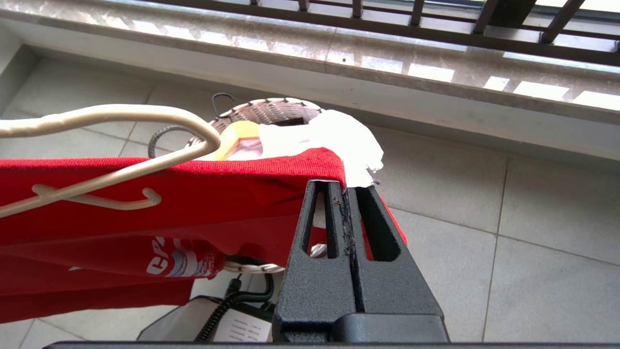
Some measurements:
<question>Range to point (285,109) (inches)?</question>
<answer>26.7in.</answer>
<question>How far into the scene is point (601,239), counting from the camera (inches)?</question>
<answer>Depth: 31.0in.</answer>
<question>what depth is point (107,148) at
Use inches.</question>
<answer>Its depth is about 43.8in.</answer>
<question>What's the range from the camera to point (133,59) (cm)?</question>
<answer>It's roughly 107.0cm from the lens.</answer>
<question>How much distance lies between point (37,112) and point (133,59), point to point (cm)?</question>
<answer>They're about 50.2cm apart.</answer>
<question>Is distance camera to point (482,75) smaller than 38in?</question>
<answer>yes</answer>
